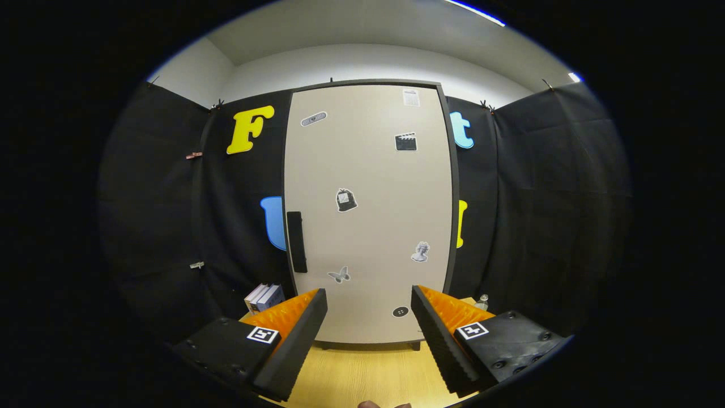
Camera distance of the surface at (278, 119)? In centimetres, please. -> 83.1 cm, roughly.
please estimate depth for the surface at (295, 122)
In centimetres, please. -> About 37.4 cm from the camera.
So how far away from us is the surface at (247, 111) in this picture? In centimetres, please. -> Maybe 79.8 cm.
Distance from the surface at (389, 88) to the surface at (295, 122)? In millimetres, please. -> roughly 245 mm
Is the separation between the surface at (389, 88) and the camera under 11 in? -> No
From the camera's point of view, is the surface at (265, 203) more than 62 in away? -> No
